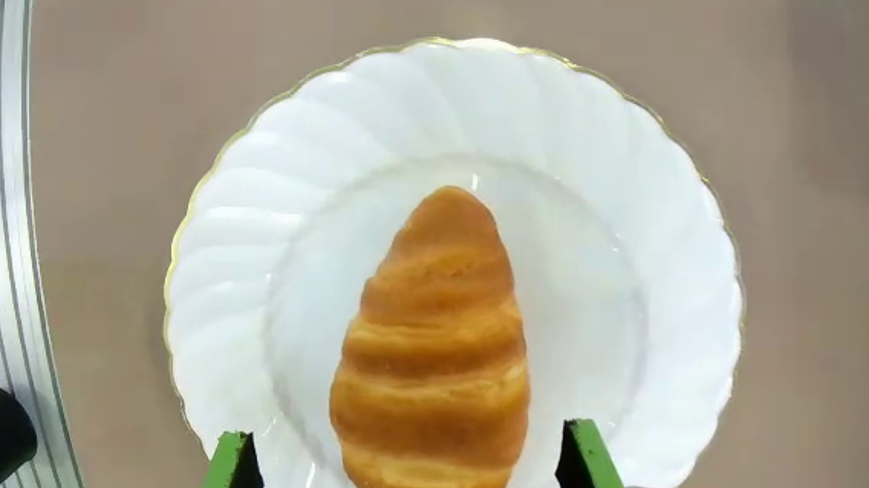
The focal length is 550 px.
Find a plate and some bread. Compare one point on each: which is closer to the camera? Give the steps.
Plate: pixel (256, 214), depth ≈ 19.3 cm
Bread: pixel (433, 370), depth ≈ 16.4 cm
Compare the depths: 16.4 < 19.3
Answer: bread
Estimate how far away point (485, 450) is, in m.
0.17
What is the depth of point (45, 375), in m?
0.41
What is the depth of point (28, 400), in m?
0.42
